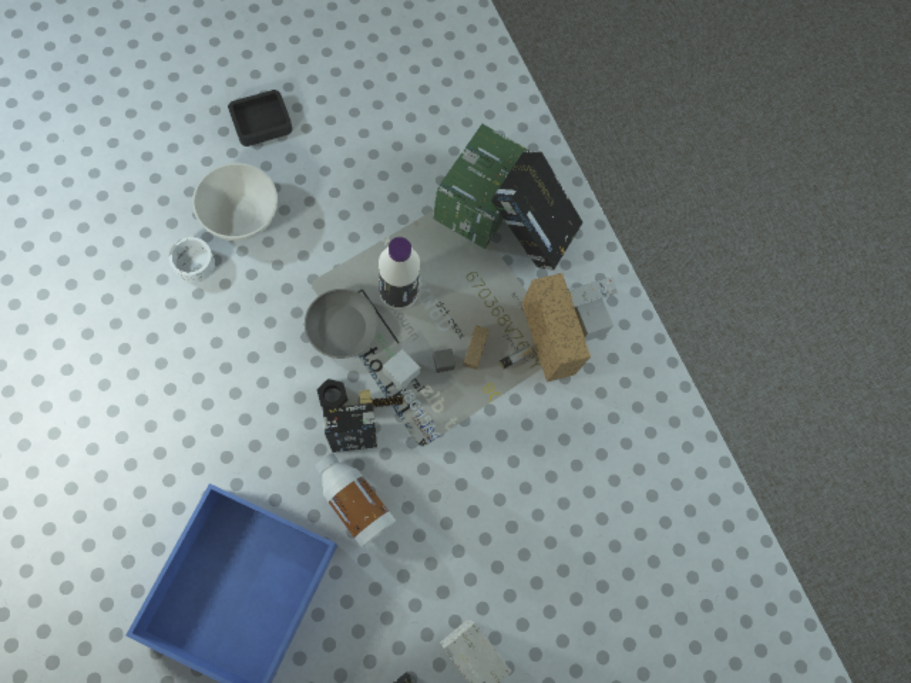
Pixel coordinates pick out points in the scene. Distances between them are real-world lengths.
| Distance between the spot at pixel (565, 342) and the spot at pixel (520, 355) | 0.096 m |
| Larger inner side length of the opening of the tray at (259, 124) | 0.071 m |
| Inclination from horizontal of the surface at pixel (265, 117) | 0° |
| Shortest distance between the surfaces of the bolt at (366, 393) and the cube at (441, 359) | 0.061 m |
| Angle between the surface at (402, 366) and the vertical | 90° |
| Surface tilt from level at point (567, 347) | 0° |
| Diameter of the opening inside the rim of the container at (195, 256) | 0.051 m |
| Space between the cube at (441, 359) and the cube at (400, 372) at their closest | 0.024 m |
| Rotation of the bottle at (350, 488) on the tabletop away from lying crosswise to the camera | 52° |
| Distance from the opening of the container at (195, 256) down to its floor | 0.024 m |
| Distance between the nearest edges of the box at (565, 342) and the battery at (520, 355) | 0.008 m |
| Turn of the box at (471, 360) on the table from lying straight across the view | 73° |
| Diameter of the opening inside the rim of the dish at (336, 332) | 0.100 m |
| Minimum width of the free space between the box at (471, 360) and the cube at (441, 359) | 0.014 m |
